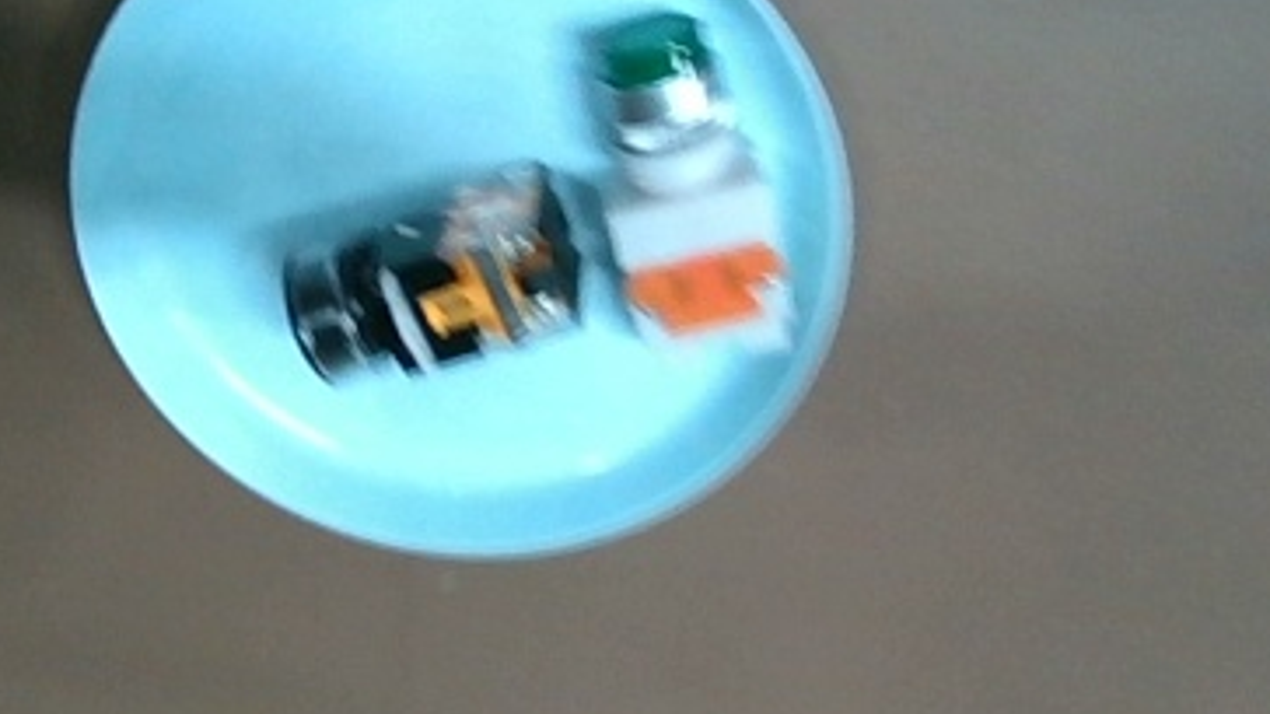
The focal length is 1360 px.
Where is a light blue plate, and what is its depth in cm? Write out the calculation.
Location: (355, 40)
Endpoints: (71, 201), (848, 201)
Size in pixels = 848 − 71 = 777 px
True size ≈ 18.3 cm
Distance from the camera = focal length × true size ÷ size in pixels = 1360 × 18.3 ÷ 777 = 32.0 cm
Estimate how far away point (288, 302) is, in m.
0.320
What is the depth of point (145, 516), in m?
0.395
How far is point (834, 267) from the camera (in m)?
0.322
